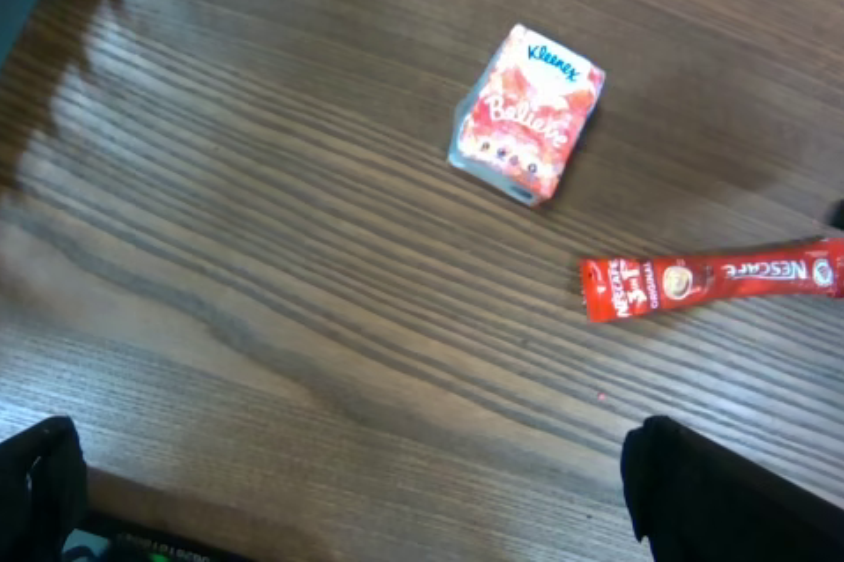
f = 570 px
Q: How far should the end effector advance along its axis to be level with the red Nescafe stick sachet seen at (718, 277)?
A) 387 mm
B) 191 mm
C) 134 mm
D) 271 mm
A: B) 191 mm
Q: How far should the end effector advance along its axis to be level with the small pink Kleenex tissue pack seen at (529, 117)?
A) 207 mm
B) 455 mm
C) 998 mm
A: A) 207 mm
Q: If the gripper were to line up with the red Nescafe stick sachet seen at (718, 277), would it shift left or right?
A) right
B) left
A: A) right
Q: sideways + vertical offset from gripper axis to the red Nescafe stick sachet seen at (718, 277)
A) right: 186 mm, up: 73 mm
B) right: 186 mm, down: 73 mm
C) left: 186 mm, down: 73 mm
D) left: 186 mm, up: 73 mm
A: B) right: 186 mm, down: 73 mm
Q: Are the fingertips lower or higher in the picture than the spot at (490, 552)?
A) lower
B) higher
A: B) higher
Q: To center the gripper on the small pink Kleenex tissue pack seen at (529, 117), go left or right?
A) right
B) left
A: A) right
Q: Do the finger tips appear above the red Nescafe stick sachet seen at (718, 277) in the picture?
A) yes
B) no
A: B) no
